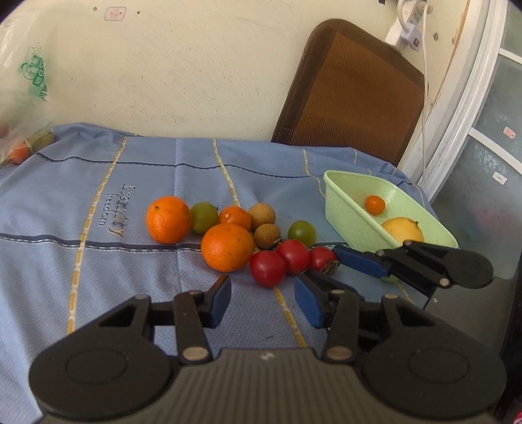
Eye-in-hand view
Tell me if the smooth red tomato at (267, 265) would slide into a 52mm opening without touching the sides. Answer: yes
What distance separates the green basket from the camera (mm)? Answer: 244mm
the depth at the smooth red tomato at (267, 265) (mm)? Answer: 183mm
